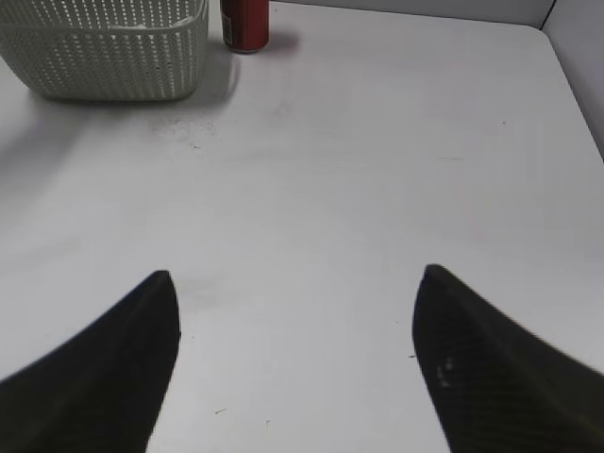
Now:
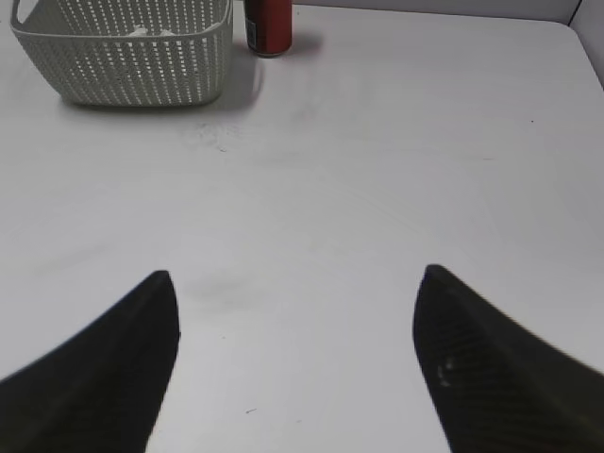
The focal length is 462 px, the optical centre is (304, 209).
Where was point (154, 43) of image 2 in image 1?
[126, 37]
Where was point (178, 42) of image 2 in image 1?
[151, 36]
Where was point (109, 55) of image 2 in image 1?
[78, 47]
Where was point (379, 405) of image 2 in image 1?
[350, 403]
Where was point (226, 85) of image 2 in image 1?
[201, 81]
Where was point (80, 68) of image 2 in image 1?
[49, 60]
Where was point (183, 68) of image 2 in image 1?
[156, 62]
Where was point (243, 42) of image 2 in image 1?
[219, 38]
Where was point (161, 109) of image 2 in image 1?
[134, 104]
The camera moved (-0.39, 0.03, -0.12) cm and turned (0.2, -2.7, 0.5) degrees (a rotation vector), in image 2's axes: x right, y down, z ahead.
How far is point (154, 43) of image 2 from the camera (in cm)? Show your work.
Match in image 1: (126, 37)
Lens distortion: small
Without the rotation = (126, 37) rotated by (-0.2, 2.7, -0.5) degrees = (149, 43)
Parallax in x = 149 - 154 = -5 px, too small to triangulate
Depth by eye ≈ 41.7 cm
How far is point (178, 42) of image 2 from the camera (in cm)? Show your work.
Match in image 1: (151, 36)
Lens distortion: small
Without the rotation = (151, 36) rotated by (-0.2, 2.7, -0.5) degrees = (174, 42)
Parallax in x = 174 - 178 = -4 px, too small to triangulate
Depth by eye ≈ 41.8 cm
